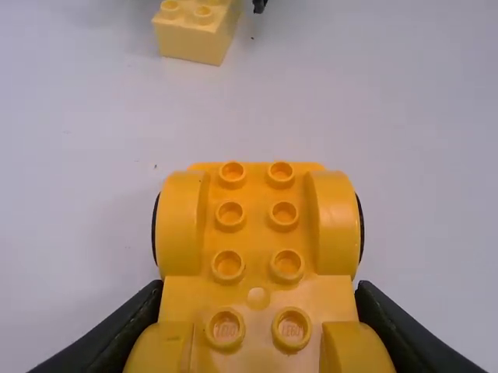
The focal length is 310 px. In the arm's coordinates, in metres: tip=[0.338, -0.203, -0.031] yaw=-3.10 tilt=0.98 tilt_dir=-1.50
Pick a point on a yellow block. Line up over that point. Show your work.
Yellow block: pixel (194, 29)
Where the gripper would land: (257, 299)
Error right in the image ≈ -0.027 m
Error up in the image ≈ 0.119 m
Image right, in the arm's axes = (cos(yaw), sin(yaw)) = (cos(-3.10), sin(-3.10)) = (-0.999, -0.042)
Image up, in the arm's axes = (-sin(yaw), cos(yaw)) = (0.042, -0.999)
Move = error right × image right + error up × image up = -0.027 × (-0.999, -0.042) + 0.119 × (0.042, -0.999) = (0.032, -0.118) m
Target = tip + move = (0.338, -0.203) + (0.032, -0.118) = (0.370, -0.321) m
Distance to move = √(0.032² + (-0.118)²) = 0.122 m
Lined up to begin with (within 0.02 m)? 0.122 ≥ 0.02, so no
